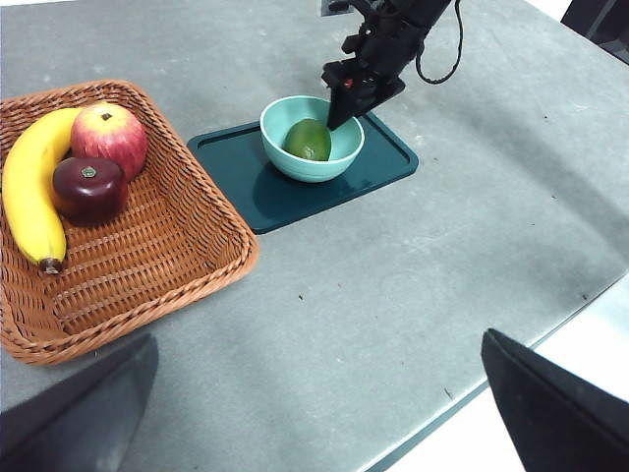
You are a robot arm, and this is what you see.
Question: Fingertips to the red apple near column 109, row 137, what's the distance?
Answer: 37.5 centimetres

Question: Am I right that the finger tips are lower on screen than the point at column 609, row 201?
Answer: yes

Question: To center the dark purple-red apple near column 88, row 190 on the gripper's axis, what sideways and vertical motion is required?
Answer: left 20.0 centimetres, down 2.6 centimetres

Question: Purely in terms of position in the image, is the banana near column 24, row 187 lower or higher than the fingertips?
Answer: higher

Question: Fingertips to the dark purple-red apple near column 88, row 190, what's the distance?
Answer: 33.6 centimetres

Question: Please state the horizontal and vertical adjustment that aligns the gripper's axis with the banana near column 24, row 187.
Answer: left 26.0 centimetres, down 2.5 centimetres

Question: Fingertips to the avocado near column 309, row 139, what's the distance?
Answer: 40.3 centimetres

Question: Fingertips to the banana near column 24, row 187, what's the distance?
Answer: 37.9 centimetres

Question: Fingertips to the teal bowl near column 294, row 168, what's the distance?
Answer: 37.7 centimetres

